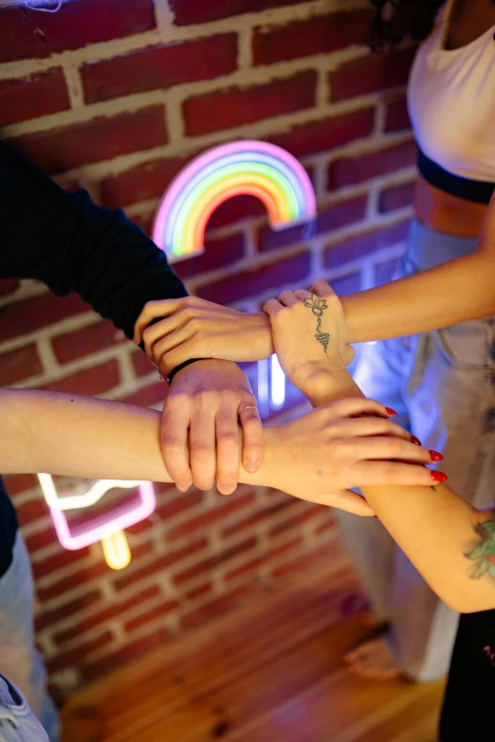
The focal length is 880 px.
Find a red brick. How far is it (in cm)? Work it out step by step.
Position in the image: (94, 140)
Endpoints: (26, 153), (164, 125)
Apparent size = √((164 - 26)² + (153 - 125)²) = 141 px
Physical size ≈ 19.0 cm
Distance = focal length · physical size / apparent size = 880 · 19.0 / 141 = 118.6 cm
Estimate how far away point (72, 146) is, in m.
1.167
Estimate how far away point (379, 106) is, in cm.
137.9
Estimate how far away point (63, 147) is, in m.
1.163
